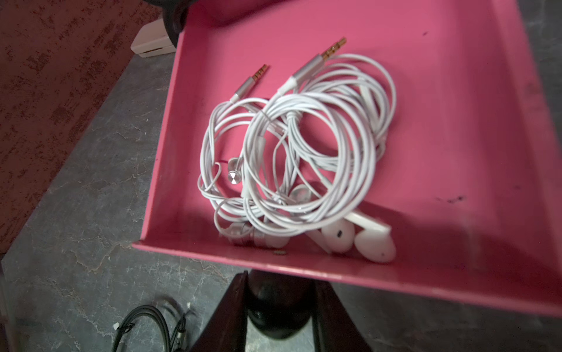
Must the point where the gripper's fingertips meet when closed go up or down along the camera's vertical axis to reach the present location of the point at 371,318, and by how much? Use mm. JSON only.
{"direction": "down", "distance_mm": 36}

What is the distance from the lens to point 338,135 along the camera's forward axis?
0.090 m

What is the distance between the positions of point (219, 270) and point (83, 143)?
47.7 cm

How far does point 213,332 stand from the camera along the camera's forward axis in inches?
2.43

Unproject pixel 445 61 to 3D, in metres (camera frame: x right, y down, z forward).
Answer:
(0.080, -0.049, 0.093)

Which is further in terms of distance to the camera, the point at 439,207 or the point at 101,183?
the point at 101,183

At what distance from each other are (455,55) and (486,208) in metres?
0.064

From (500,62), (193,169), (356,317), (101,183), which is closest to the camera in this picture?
(500,62)

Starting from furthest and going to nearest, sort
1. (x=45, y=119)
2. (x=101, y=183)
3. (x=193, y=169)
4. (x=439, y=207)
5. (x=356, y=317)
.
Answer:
(x=45, y=119) > (x=101, y=183) > (x=193, y=169) > (x=356, y=317) > (x=439, y=207)

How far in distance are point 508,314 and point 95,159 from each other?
0.556 m

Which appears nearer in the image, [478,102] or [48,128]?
[478,102]

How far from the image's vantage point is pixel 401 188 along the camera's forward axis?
0.316 ft

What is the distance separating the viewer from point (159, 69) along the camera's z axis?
0.406 meters

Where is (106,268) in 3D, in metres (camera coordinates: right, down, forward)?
(-0.218, 0.115, 0.252)

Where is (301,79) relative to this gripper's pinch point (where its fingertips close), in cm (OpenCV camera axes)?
(1.2, -9.4, 0.5)

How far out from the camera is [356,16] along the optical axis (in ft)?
0.382

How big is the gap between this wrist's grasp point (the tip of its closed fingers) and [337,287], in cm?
6.5

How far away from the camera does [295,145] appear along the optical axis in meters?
0.111

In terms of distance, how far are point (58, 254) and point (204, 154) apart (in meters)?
0.371

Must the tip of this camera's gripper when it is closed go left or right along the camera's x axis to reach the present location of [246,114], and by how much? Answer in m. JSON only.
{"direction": "left", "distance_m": 0.021}

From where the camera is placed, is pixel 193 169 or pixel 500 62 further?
pixel 193 169

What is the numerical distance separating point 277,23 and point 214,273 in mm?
201

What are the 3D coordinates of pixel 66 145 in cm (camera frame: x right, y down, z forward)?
(-52.1, -6.2, 48.6)

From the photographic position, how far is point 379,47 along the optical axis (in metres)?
0.108

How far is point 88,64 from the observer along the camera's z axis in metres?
0.491

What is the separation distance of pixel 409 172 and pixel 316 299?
0.224 feet

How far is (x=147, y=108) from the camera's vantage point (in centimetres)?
36.5
